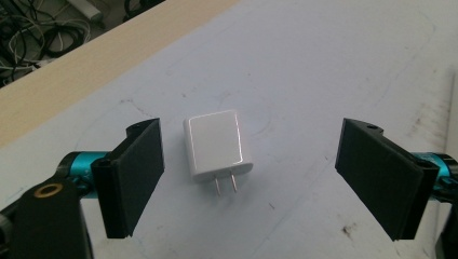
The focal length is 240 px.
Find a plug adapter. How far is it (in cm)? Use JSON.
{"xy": [216, 148], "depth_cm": 17.4}
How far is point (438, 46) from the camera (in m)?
0.268
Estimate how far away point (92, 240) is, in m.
0.166
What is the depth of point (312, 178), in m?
0.192
